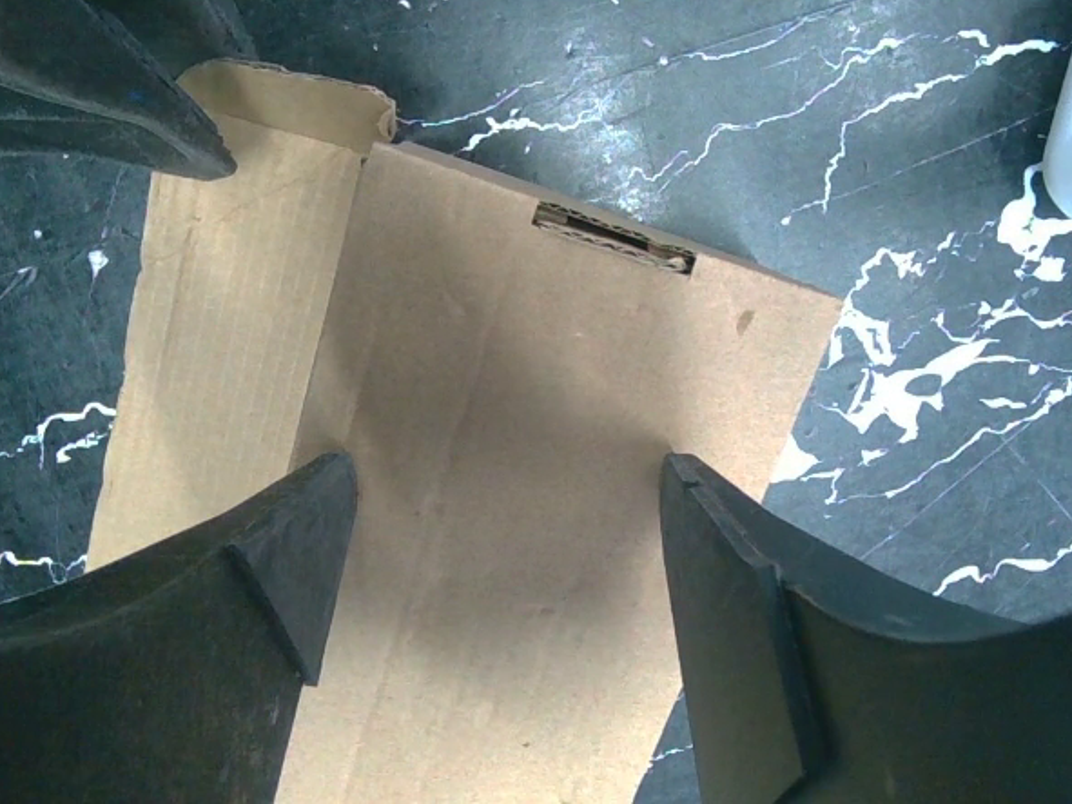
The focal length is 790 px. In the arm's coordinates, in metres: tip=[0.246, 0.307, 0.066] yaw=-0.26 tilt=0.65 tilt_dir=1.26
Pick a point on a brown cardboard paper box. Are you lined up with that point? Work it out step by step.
Brown cardboard paper box: at (398, 313)
Where the gripper would land if lowered straight down: (500, 467)
Gap right in the image ≈ -0.017 m
Gap up in the image ≈ 0.031 m
Image right, in the arm's axes = (cos(yaw), sin(yaw)) = (cos(-0.26), sin(-0.26)) = (0.966, -0.257)
Image up, in the arm's axes = (-sin(yaw), cos(yaw)) = (0.257, 0.966)
Move = gap right × image right + gap up × image up = -0.017 × (0.966, -0.257) + 0.031 × (0.257, 0.966) = (-0.008, 0.034) m
Target = tip + move = (0.246, 0.307) + (-0.008, 0.034) = (0.238, 0.341) m
Length of the move = √((-0.008)² + 0.034²) = 0.035 m
Lined up (within 0.02 m)? 0.035 ≥ 0.02, so no
